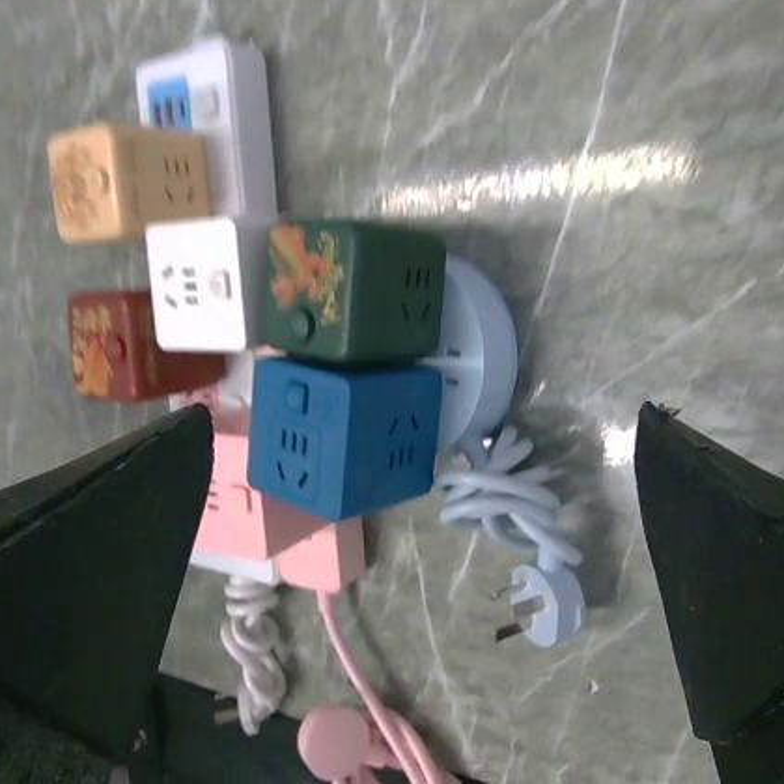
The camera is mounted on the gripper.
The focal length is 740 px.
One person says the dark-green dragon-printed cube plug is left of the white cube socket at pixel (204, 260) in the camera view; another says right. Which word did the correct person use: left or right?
right
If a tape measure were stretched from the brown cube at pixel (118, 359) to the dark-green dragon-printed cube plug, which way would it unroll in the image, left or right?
right
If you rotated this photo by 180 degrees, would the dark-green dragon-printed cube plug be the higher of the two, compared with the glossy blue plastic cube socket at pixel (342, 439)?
no
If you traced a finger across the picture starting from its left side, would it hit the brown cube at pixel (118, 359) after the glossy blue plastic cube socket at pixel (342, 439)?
no
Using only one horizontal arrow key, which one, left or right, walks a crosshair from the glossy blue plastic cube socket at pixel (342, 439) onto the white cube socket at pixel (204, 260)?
left
